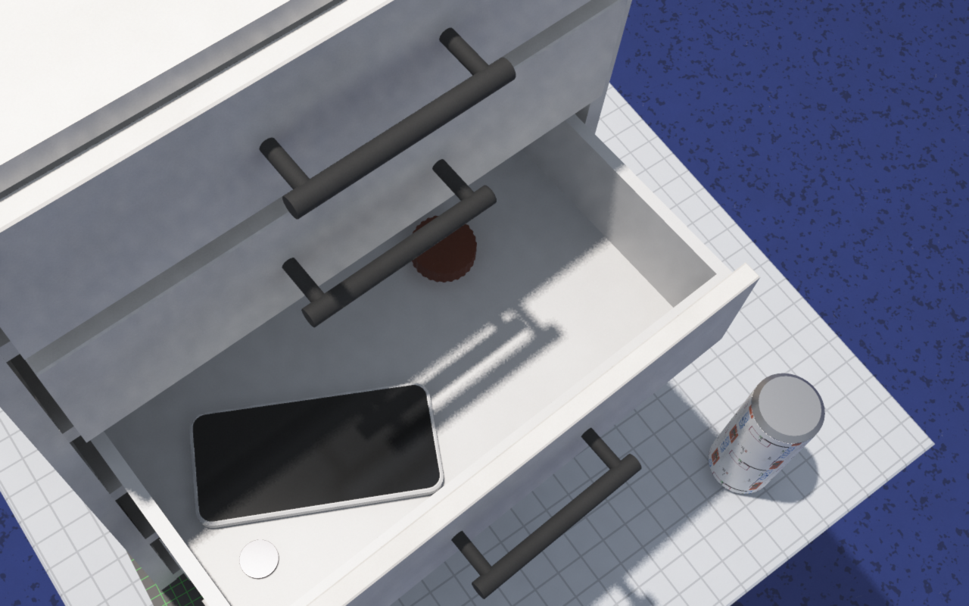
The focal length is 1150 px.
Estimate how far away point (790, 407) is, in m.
0.82
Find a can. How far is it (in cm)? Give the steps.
Position in the image: (766, 432)
Opposite edges: (739, 408), (791, 459)
Apparent span = √((791 − 739)² + (459 − 408)²) = 73 px
Physical span ≈ 5.2 cm
Depth = focal length × physical span / apparent span = 1150 × 5.2 / 73 = 81.9 cm
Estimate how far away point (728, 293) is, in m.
0.65
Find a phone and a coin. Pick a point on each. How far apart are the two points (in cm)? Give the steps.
Phone: pixel (314, 454), depth ≈ 67.2 cm
Coin: pixel (259, 559), depth ≈ 65.0 cm
Gap across the image ≈ 6.3 cm
Depth gap = 67.2 − 65.0 = 2.2 cm
Straight-line distance = √(gap across the image² + depth gap²) = √(6.3² + 2.2²) = 6.7 cm
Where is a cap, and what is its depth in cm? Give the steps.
Position in the image: (447, 255)
Opposite edges: (425, 276), (476, 242)
Apparent span = √((476 − 425)² + (276 − 242)²) = 61 px
Physical span ≈ 4.0 cm
Depth = focal length × physical span / apparent span = 1150 × 4.0 / 61 = 75.4 cm
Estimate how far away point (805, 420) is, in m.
0.81
